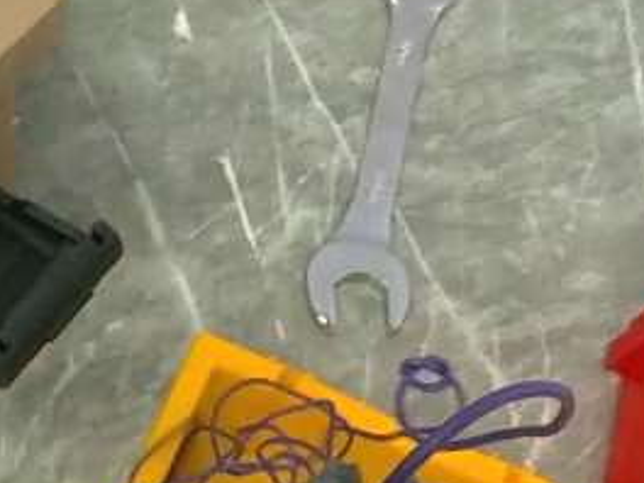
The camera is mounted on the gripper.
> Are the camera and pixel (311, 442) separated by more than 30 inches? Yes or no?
No.
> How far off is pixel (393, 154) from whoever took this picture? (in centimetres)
Approximately 50.6 centimetres.
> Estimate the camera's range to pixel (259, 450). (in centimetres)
Approximately 38.9 centimetres.
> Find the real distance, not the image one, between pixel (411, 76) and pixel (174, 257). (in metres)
Approximately 0.154 metres.
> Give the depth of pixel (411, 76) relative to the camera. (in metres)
Approximately 0.530 metres.
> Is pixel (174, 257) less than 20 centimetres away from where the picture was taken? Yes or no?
No.
